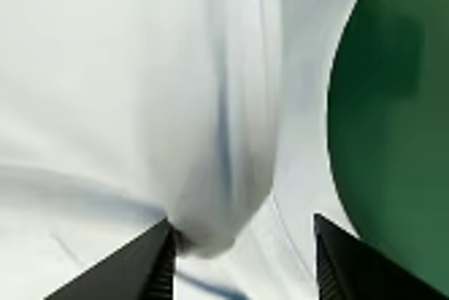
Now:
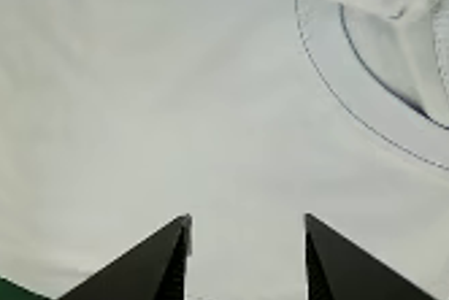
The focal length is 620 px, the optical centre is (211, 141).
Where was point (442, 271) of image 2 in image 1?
out of view
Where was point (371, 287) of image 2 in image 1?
on the gripper
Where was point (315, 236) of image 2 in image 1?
on the gripper
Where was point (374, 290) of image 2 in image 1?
on the gripper
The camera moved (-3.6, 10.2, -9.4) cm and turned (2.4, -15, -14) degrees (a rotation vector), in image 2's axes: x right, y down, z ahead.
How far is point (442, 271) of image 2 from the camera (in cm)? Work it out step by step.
Match in image 1: out of view, so can't triangulate
Estimated depth ≈ 35.7 cm
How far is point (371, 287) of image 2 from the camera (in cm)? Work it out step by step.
Match in image 1: it moves with the camera, so can't triangulate
Estimated depth ≈ 11.9 cm
